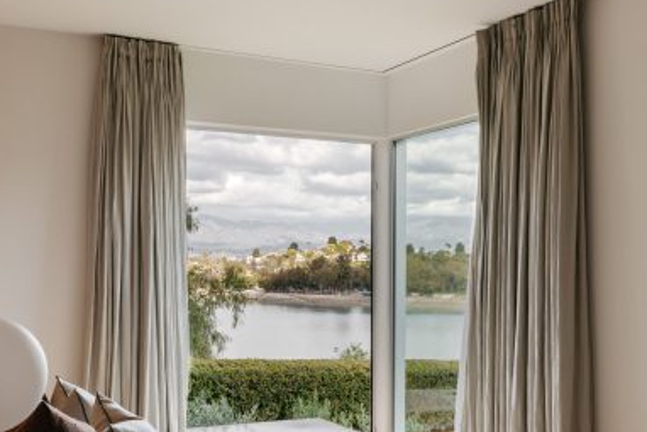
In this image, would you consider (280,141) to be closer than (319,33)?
No

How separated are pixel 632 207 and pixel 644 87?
561 mm

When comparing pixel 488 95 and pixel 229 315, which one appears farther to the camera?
pixel 229 315

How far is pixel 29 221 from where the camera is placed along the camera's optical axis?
4970 mm

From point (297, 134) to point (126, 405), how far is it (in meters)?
2.11

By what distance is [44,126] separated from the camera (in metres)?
5.03

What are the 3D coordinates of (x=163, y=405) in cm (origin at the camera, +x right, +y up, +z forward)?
(-95, -113, 508)

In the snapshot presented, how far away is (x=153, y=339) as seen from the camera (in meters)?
5.07

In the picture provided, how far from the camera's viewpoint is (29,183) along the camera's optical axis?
16.3ft

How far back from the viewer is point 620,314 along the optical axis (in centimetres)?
403

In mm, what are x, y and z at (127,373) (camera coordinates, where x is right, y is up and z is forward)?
(-1137, -919, 5000)

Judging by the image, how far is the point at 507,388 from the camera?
14.8 ft

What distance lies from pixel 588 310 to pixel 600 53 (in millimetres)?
1273

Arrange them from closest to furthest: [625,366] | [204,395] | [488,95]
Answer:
[625,366] < [488,95] < [204,395]

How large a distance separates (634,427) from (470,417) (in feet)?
3.53

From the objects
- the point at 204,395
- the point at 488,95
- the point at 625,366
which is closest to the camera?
the point at 625,366

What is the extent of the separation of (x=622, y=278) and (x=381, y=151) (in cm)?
242

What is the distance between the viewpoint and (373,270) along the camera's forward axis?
6.09m

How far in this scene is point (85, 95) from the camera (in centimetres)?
514

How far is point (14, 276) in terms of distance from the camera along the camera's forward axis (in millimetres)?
4909

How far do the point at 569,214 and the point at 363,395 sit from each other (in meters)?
2.48

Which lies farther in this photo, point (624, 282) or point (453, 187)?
point (453, 187)

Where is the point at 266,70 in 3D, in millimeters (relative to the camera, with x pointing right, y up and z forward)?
(-366, 945, 5661)
